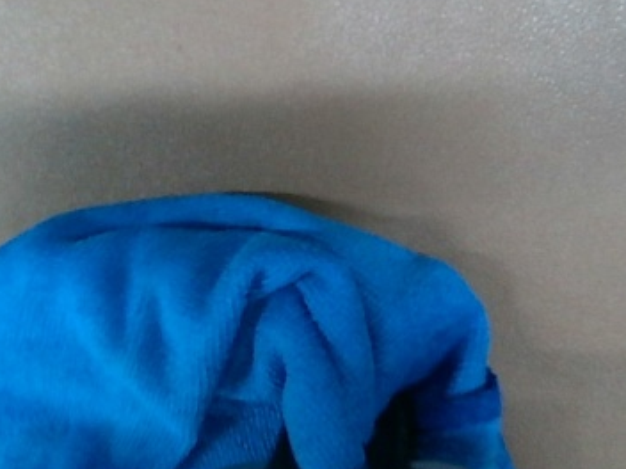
Let me know the depth of the blue fabric at (265, 359). In inches, please. Just the number.
5.1
Say how far the surface at (248, 439) is from the surface at (194, 134). In inches, please. Just the number.
2.5
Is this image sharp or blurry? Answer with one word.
Blurry
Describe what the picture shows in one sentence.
A crumpled piece of bright blue fabric lies on a plain grayish-brown surface.
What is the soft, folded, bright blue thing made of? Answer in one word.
Fabric
